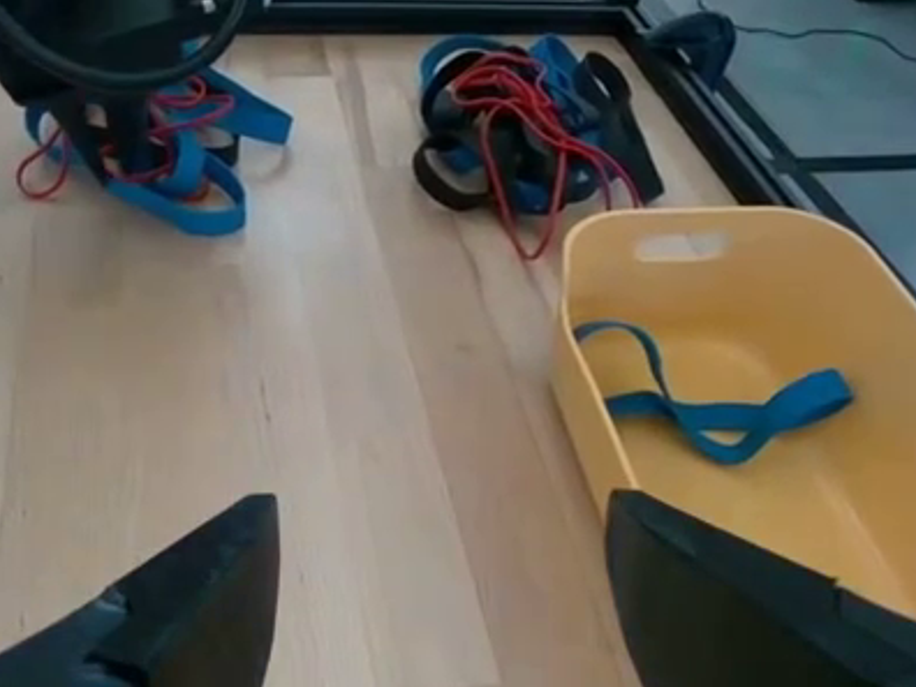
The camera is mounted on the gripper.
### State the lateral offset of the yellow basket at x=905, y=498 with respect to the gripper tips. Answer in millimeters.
right: 219

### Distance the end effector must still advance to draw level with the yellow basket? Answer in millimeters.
186

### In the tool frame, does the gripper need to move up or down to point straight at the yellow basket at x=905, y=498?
down

